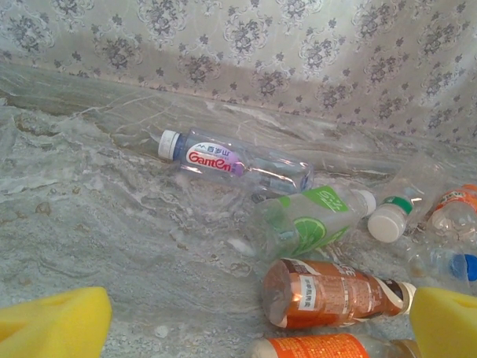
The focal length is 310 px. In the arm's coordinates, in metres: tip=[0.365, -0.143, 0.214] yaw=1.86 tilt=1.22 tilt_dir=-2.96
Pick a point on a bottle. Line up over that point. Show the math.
Bottle: at (306, 294)
Where the gripper would land: below the picture
Error right in the picture ≈ 0.080 m
Error up in the picture ≈ 0.071 m
Picture right, in the arm's axes = (cos(yaw), sin(yaw)) = (cos(1.86), sin(1.86)) = (-0.285, 0.958)
Picture up, in the arm's axes = (-sin(yaw), cos(yaw)) = (-0.958, -0.285)
Move = error right × picture right + error up × picture up = 0.080 × (-0.285, 0.958) + 0.071 × (-0.958, -0.285) = (-0.091, 0.056) m
New position = tip + move = (0.365, -0.143) + (-0.091, 0.056) = (0.274, -0.087) m
Distance to move = √((-0.091)² + 0.056²) = 0.107 m
Lined up to begin with (within 0.02 m)? 0.107 ≥ 0.02, so no
